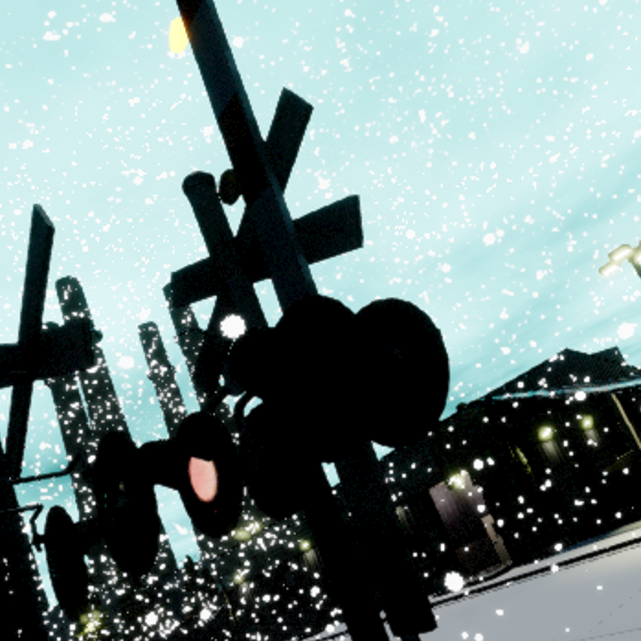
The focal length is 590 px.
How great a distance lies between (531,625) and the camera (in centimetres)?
1359

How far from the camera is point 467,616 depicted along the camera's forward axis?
1922 centimetres

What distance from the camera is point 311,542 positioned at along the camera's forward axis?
37.4m

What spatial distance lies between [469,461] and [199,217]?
88.2ft

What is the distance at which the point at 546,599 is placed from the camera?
16276 millimetres

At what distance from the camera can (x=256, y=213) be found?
11.1 feet

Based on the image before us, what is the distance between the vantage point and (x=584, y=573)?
18042 millimetres

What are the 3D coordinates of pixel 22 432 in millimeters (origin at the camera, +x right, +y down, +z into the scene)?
(-1830, 720, 3652)

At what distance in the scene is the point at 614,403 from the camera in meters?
23.1

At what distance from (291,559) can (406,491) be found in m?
12.7

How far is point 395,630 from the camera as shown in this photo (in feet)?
8.45

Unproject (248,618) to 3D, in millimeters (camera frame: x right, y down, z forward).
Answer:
(-5606, 23368, 43121)

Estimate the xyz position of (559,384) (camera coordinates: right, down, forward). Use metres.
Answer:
(14.13, 3.98, 33.86)

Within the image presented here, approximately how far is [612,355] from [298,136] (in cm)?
4417

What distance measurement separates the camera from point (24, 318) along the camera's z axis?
11.3ft

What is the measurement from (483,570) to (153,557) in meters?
30.3
